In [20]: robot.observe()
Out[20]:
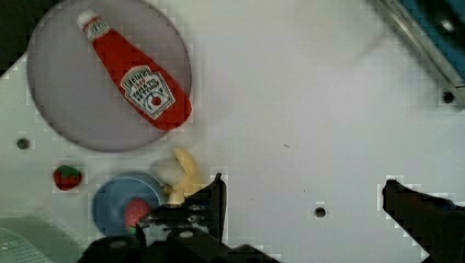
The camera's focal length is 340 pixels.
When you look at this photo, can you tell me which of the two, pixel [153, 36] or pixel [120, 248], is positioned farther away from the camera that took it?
Of the two, pixel [153, 36] and pixel [120, 248], the farther is pixel [153, 36].
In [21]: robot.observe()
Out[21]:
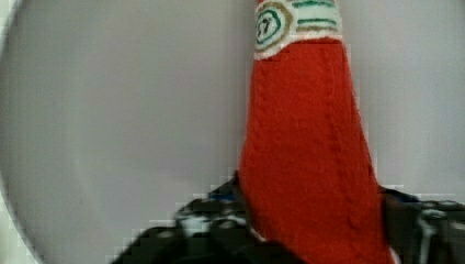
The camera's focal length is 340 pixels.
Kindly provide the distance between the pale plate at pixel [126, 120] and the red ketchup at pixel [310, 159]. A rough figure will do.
From the pale plate at pixel [126, 120] to the red ketchup at pixel [310, 159] it is 0.10 m.
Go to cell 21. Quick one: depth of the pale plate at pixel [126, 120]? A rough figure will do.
Seen from the camera, the pale plate at pixel [126, 120] lies at a depth of 0.18 m.
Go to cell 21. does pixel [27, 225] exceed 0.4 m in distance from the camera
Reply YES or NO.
NO
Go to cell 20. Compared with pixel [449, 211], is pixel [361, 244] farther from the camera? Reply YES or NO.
YES
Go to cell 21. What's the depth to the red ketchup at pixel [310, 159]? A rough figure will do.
The range from the camera to the red ketchup at pixel [310, 159] is 0.15 m.
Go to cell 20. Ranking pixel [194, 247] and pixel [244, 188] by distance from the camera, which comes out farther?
From the camera's viewpoint, the farther of pixel [194, 247] and pixel [244, 188] is pixel [244, 188].
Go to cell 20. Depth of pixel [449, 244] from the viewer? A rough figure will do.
Relative to the camera, pixel [449, 244] sits at a depth of 0.12 m.
